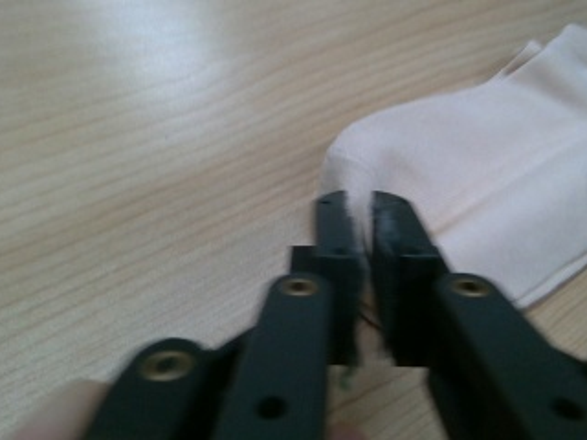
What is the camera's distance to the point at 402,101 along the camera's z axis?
0.165 m

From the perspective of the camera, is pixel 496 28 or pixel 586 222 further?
pixel 496 28

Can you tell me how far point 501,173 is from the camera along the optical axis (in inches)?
5.15

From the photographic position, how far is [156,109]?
0.153m

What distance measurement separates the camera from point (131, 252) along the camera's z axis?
0.397ft

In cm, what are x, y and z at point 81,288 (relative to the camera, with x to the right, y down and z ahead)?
(-5.9, 1.9, 11.4)

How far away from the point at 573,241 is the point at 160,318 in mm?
125

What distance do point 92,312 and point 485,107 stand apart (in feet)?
0.493

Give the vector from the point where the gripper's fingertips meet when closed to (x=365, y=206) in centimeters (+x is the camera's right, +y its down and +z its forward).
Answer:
(0.3, -1.1, -0.4)

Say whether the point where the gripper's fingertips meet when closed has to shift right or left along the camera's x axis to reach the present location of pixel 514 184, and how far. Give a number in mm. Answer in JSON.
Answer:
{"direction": "right", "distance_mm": 55}

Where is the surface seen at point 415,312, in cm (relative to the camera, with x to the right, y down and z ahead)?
(2.3, 1.8, 7.5)

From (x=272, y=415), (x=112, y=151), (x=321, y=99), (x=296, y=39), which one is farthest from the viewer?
(x=296, y=39)

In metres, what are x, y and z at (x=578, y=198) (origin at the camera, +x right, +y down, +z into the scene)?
(0.092, -0.007, 0.122)

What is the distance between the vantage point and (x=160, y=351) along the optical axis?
0.062 meters

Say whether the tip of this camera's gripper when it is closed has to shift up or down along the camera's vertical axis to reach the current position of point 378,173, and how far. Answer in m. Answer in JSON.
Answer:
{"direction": "up", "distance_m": 0.022}

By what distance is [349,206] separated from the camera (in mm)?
108

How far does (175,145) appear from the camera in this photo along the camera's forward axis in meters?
0.144

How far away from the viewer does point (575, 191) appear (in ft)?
0.402

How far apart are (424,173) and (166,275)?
8.5 cm

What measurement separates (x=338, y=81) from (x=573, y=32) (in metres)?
0.106

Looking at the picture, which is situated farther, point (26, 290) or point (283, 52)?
point (283, 52)

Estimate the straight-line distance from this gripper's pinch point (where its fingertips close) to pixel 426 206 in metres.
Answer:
0.027

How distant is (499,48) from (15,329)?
0.226 meters

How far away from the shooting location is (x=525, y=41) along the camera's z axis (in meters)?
0.199

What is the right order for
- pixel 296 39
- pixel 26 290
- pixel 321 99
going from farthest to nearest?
pixel 296 39, pixel 321 99, pixel 26 290

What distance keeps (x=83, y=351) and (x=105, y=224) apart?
3.8 cm

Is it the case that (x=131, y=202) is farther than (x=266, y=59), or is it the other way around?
(x=266, y=59)
